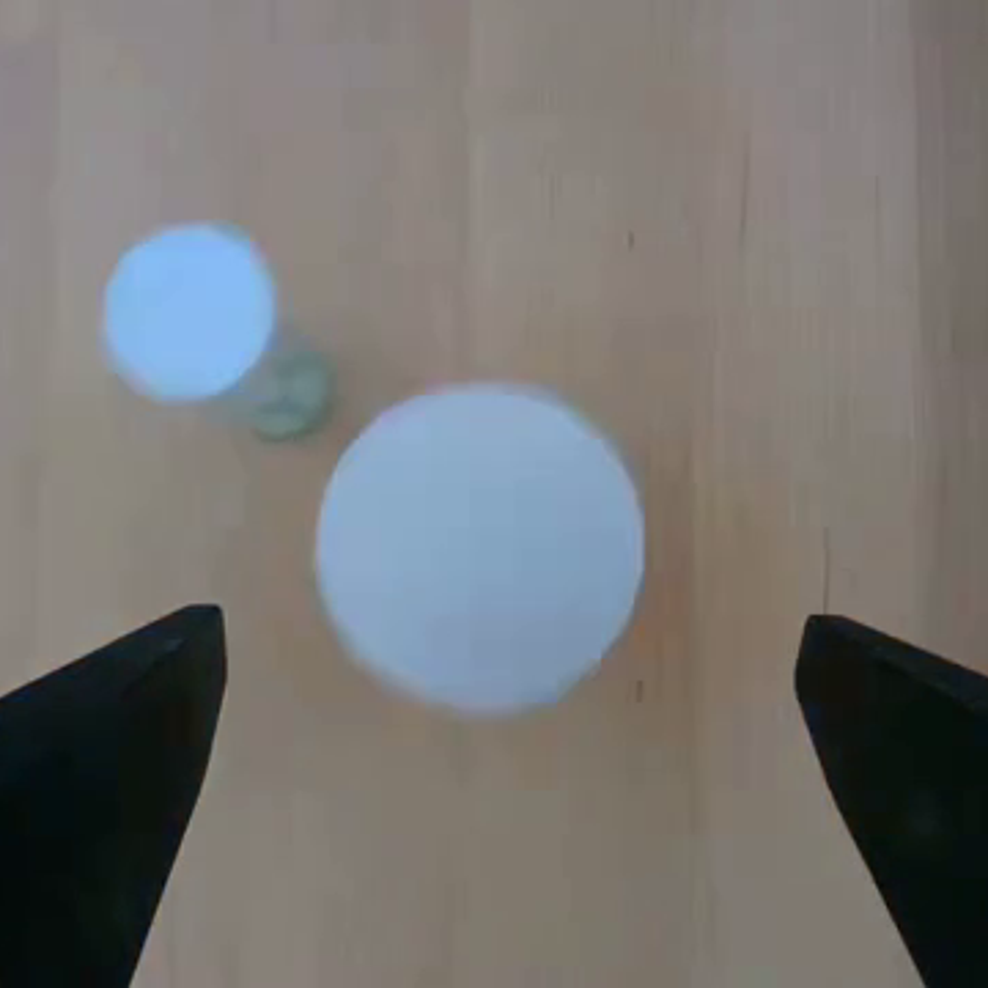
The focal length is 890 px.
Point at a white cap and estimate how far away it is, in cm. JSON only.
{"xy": [484, 522], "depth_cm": 12.3}
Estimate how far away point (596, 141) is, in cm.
19.1
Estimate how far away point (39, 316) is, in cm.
19.6
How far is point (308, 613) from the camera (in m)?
0.19
